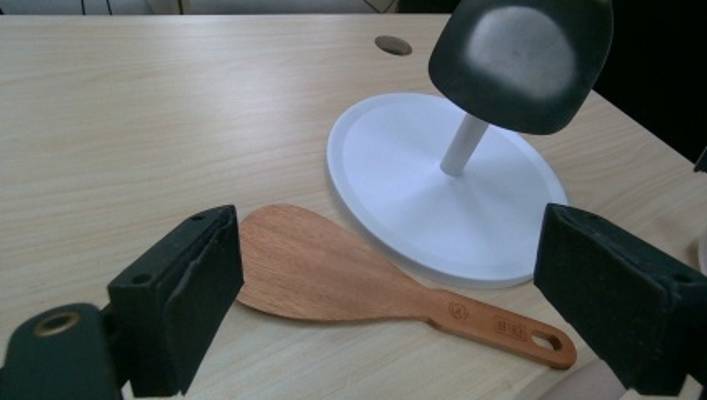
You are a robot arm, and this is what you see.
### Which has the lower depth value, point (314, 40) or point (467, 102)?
point (467, 102)

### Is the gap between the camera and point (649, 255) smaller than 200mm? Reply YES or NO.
YES

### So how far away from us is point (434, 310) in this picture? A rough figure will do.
~214mm

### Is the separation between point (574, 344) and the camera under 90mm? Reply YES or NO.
NO

